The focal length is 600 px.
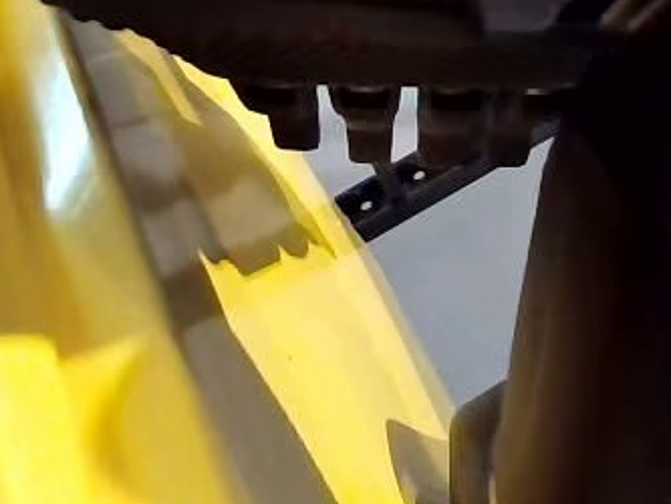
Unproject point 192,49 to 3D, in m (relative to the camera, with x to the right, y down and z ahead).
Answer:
(-0.015, -0.021, 0.065)

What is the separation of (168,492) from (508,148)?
0.260 ft

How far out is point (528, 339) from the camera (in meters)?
0.061

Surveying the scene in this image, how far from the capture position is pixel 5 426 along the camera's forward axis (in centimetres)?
6.6

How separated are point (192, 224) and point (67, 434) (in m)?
0.053

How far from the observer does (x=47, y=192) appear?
3.16 inches

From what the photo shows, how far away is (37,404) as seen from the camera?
68 mm

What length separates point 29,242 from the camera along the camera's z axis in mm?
76

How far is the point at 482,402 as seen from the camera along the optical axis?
0.090m

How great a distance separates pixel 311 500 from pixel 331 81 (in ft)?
0.194

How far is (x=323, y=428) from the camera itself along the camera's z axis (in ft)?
0.369

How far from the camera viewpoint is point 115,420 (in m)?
0.067

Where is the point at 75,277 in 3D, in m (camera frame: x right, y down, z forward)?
(-0.030, 0.003, 0.075)

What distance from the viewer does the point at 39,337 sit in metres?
0.071

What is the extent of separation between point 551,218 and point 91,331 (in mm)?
52

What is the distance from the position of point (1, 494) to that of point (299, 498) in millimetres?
38

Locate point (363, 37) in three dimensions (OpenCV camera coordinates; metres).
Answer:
(0.003, -0.020, 0.056)
